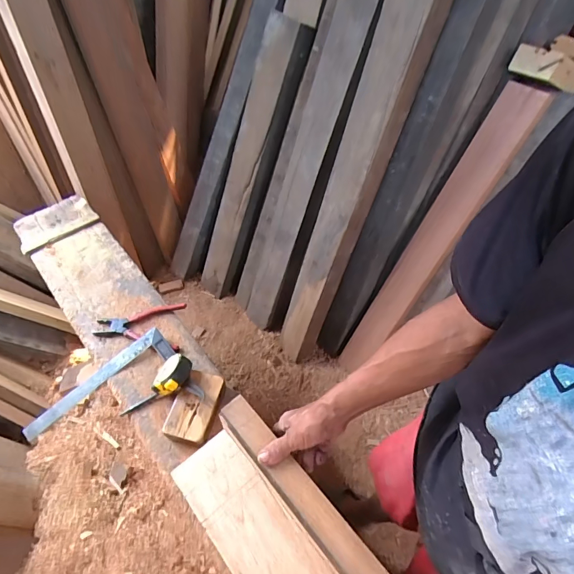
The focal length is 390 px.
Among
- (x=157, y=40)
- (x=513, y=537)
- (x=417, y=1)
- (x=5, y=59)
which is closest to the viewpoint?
(x=513, y=537)

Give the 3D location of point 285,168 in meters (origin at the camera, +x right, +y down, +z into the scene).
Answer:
(-0.006, -0.372, 1.216)

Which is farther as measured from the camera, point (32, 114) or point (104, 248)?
point (32, 114)

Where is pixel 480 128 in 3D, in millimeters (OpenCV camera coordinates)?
(505, -415, 1015)

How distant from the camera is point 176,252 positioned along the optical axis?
1.504 m

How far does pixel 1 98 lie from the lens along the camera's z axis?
1.056 meters

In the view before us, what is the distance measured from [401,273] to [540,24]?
0.701 m

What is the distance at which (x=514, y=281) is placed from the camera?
30.2 centimetres

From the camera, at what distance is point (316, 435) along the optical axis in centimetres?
55.3

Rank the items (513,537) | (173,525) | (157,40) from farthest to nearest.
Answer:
(157,40), (173,525), (513,537)

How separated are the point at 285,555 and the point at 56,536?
59.3 centimetres

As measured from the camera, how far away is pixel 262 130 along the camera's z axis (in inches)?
51.50

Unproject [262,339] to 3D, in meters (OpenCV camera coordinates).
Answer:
(-0.093, 0.196, 1.465)

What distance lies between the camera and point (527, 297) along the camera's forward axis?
0.282m

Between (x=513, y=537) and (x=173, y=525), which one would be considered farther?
(x=173, y=525)

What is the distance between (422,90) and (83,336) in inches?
36.73

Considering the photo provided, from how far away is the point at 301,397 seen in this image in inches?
50.82

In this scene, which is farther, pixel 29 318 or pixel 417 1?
pixel 29 318

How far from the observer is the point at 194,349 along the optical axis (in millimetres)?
790

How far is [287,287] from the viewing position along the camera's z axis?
1.389m

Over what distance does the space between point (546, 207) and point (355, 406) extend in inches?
14.39

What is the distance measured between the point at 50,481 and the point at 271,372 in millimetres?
701

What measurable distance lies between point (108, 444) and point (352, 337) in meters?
0.800
